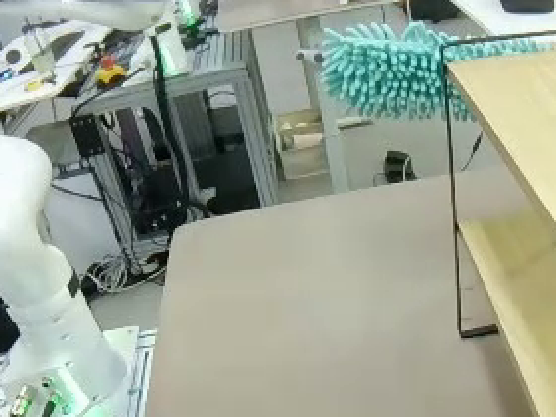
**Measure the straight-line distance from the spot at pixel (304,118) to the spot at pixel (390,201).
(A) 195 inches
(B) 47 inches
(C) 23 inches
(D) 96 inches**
(D) 96 inches

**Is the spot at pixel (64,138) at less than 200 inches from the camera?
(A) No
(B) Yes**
(B) Yes

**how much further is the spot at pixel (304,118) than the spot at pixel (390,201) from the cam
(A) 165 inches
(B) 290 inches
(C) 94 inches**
(C) 94 inches

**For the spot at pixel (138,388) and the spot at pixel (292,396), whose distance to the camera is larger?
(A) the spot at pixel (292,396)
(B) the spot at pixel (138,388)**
(B) the spot at pixel (138,388)

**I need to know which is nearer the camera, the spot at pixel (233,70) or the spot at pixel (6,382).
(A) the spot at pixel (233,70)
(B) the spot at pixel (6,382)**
(B) the spot at pixel (6,382)

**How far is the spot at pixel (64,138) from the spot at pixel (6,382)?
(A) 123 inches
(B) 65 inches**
(B) 65 inches

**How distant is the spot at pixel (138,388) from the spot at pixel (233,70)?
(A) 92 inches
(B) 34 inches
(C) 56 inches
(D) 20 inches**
(C) 56 inches

